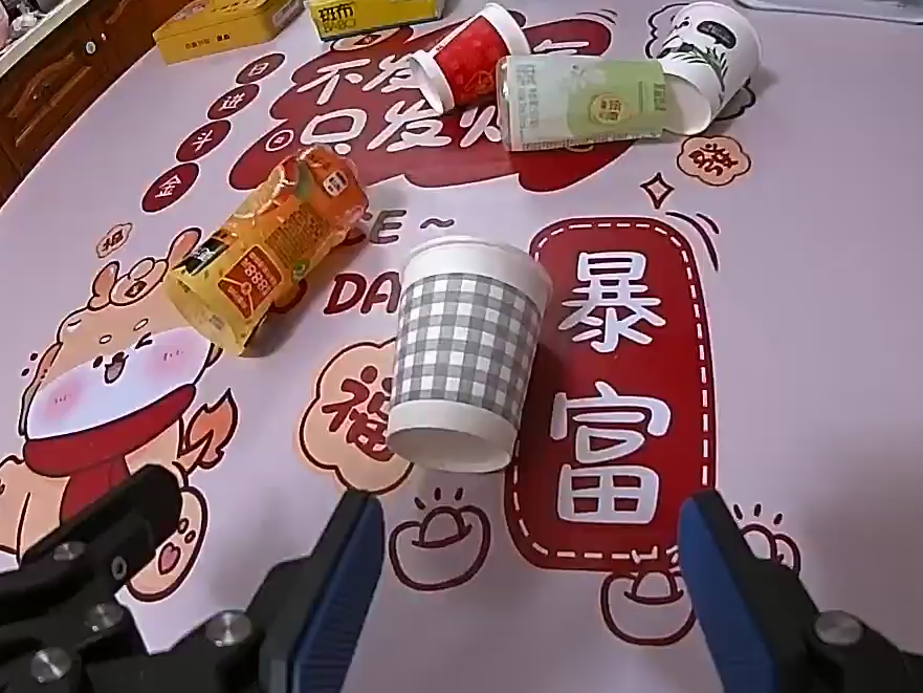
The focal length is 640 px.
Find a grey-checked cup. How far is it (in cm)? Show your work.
Position in the image: (466, 343)
Endpoints: (396, 346), (533, 364)
Size in the image = sqrt((533 - 396)^2 + (364 - 346)^2) = 138 px
Real size ≈ 5.8 cm
Depth = focal length * real size / size in the image = 640 * 5.8 / 138 = 26.9 cm
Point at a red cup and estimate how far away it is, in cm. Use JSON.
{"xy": [471, 60], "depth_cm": 43.7}
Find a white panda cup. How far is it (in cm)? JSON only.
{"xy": [712, 45], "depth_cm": 38.9}
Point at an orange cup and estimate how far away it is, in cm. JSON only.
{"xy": [266, 260], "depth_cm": 32.5}
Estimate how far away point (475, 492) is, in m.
0.276
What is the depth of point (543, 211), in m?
0.387
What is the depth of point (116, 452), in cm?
31.1
